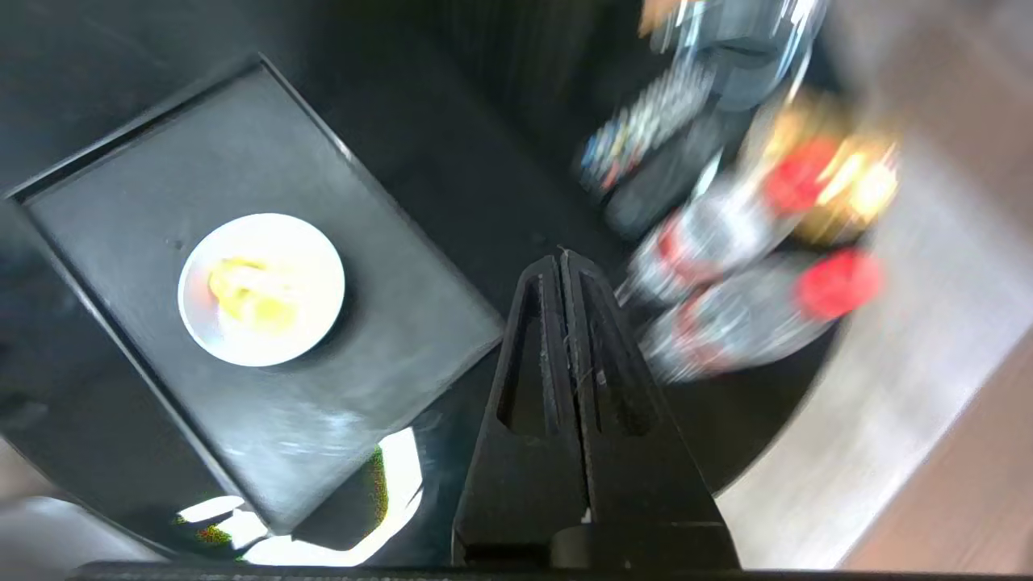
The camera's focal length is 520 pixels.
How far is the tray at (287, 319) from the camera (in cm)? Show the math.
True size ≈ 36.6 cm
Edges: (116, 131), (389, 432)
Size in pixels = √((389 - 116)² + (432 - 131)²) = 406 px
Distance = focal length × true size / size in pixels = 520 × 36.6 / 406 = 46.9 cm
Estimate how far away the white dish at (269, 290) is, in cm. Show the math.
True size ≈ 12.5 cm
Edges: (177, 290), (344, 290)
Size in pixels = 344 - 177 = 167 px
Distance = focal length × true size / size in pixels = 520 × 12.5 / 167 = 38.9 cm
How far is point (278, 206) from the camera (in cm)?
46.9
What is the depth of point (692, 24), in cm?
61.2
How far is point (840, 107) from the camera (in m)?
0.590
